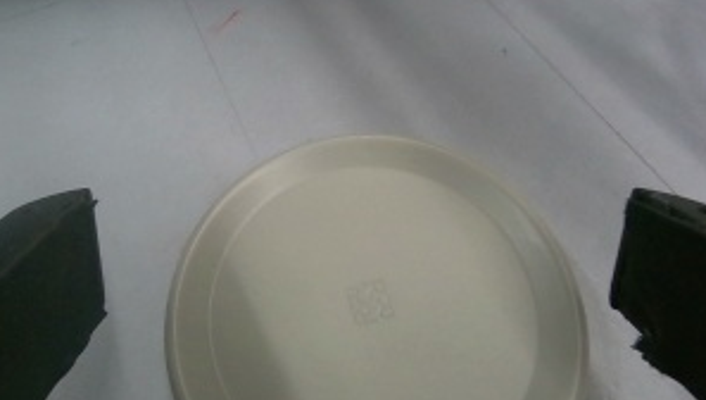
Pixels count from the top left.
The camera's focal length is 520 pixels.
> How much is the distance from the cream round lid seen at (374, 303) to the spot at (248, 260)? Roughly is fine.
Somewhere around 3 cm.
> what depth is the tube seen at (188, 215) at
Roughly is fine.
There isn't a tube in this view.
